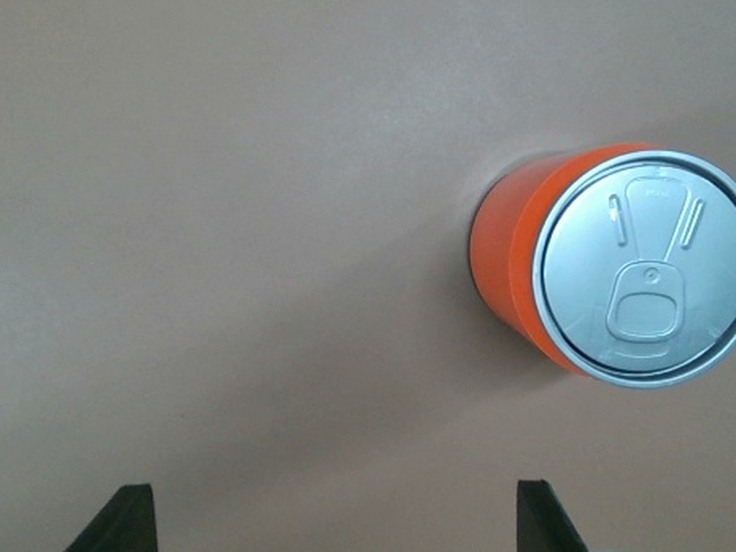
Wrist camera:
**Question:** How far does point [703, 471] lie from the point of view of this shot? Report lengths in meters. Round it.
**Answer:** Around 0.65 meters.

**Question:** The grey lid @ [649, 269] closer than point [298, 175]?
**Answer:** yes

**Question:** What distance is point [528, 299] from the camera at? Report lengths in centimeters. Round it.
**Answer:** 44 centimeters, roughly.

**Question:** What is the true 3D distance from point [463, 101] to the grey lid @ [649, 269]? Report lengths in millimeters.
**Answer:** The distance is about 263 millimeters.

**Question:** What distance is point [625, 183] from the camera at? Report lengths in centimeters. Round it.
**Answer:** It's about 41 centimeters away.

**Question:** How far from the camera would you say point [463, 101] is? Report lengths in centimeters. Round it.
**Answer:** I'd say 60 centimeters.

